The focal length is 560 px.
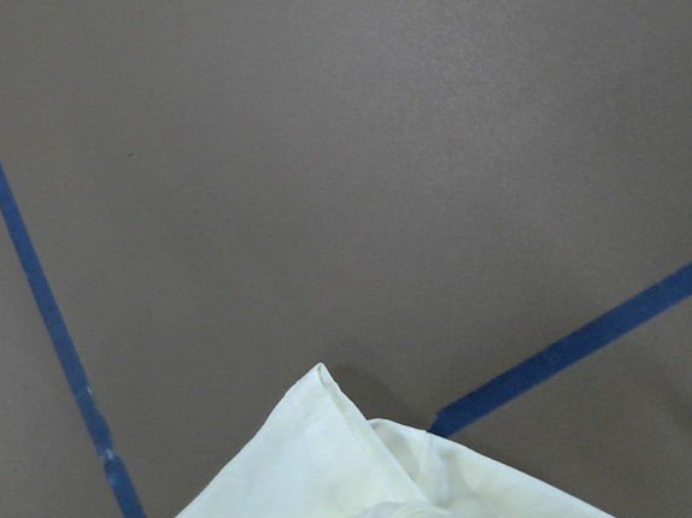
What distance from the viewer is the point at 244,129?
0.27 m

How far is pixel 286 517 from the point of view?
0.20 meters

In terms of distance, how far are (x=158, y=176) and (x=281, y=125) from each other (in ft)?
0.22

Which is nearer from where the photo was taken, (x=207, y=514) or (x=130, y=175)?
(x=207, y=514)

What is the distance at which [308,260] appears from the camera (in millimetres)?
246

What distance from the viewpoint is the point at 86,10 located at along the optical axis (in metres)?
0.31

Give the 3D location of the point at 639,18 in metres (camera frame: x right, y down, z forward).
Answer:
(0.120, -0.099, 0.230)

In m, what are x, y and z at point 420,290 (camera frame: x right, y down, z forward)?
(0.031, 0.013, 0.230)

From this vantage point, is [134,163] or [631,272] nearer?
[631,272]

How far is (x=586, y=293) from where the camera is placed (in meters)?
0.21

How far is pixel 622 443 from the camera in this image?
20.0 cm

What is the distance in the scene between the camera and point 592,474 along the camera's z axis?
0.658ft

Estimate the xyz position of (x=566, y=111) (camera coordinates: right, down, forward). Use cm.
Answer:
(9.0, -6.1, 23.1)

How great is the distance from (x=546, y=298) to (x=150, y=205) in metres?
0.19

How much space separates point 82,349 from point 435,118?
19.8 cm

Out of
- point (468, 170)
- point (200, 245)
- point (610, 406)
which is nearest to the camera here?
point (610, 406)

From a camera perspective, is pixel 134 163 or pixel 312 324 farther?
pixel 134 163

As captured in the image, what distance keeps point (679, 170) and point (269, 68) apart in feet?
0.60

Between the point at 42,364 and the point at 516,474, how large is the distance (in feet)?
0.73

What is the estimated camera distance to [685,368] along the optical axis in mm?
200

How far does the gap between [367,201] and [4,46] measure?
243 millimetres

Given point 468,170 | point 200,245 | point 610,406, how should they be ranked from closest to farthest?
1. point 610,406
2. point 468,170
3. point 200,245

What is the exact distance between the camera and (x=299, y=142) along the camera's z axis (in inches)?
10.22
